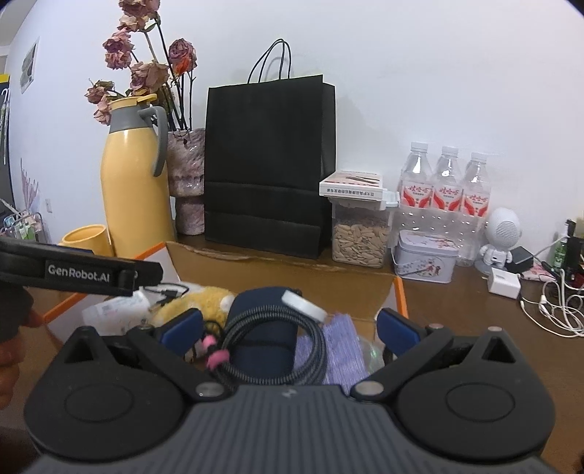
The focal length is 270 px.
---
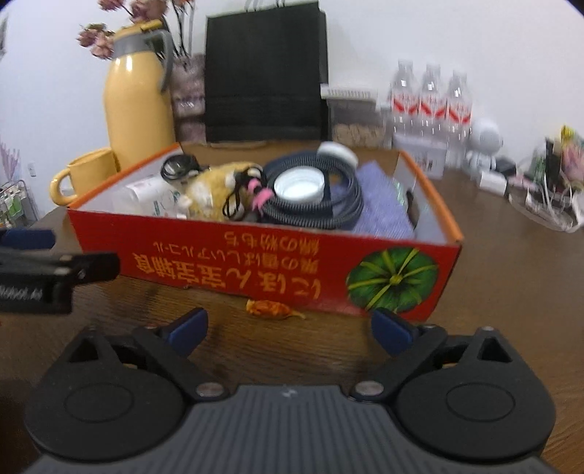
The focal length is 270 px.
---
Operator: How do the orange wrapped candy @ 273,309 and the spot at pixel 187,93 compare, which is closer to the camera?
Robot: The orange wrapped candy @ 273,309 and the spot at pixel 187,93 differ in depth, and the closer of them is the orange wrapped candy @ 273,309.
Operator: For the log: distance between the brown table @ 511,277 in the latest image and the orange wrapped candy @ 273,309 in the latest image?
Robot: Going straight from the brown table @ 511,277 in the latest image to the orange wrapped candy @ 273,309 in the latest image covers 24.3cm.
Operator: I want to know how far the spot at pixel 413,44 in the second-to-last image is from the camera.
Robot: The depth of the spot at pixel 413,44 in the second-to-last image is 39.4cm.
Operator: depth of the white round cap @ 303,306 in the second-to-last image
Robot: The distance from the camera to the white round cap @ 303,306 in the second-to-last image is 20.5cm.
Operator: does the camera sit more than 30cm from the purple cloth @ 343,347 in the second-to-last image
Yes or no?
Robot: no
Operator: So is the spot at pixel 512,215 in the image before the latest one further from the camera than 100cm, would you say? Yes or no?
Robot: no
